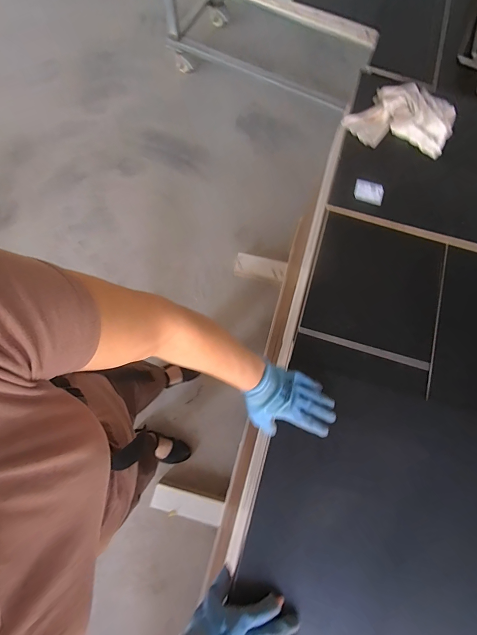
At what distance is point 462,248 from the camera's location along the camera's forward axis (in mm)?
720

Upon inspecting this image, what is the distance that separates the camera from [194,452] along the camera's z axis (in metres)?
1.33

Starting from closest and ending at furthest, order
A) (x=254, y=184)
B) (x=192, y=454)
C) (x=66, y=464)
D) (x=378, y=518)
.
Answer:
(x=66, y=464) < (x=378, y=518) < (x=192, y=454) < (x=254, y=184)

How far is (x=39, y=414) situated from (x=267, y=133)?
190.2 centimetres

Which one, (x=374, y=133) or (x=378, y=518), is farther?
(x=374, y=133)

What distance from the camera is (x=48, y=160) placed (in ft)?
5.70

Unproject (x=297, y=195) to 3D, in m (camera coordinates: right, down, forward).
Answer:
(0.306, -0.630, 1.664)

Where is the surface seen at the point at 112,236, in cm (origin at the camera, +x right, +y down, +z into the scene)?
(-65.9, -42.4, 168.6)

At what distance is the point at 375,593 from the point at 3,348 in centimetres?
73.8

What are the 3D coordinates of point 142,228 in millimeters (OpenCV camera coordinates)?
(-505, -469, 1690)

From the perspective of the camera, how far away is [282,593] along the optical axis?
549mm

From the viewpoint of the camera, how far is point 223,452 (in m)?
1.33

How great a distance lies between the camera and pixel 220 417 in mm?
1366

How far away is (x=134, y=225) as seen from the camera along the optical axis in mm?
1682

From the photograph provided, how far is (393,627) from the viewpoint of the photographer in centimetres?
57.0

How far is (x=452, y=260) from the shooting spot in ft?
2.35

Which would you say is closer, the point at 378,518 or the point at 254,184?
the point at 378,518

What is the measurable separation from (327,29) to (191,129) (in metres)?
0.77

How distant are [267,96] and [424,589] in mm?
2079

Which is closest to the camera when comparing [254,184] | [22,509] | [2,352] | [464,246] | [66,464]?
[2,352]

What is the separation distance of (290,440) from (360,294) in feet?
1.19

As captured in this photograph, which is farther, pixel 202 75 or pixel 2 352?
pixel 202 75

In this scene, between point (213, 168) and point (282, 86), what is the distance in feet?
1.91
